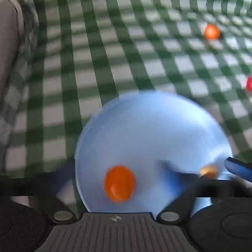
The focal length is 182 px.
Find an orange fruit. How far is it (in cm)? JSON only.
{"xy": [120, 183], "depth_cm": 18.4}
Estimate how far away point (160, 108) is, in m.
0.248
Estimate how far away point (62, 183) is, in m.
0.086
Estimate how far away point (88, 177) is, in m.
0.192
